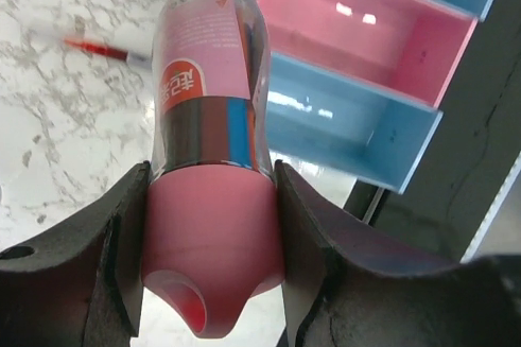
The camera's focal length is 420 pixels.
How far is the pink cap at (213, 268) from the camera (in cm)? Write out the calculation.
Real size ≈ 4.7 cm
Endpoints: (213, 165), (213, 337)
Apparent size = 337 - 165 = 172 px
Distance = focal length * real size / apparent size = 420 * 4.7 / 172 = 11.5 cm
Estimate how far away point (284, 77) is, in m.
0.383
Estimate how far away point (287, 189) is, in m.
0.116
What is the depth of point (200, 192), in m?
0.117
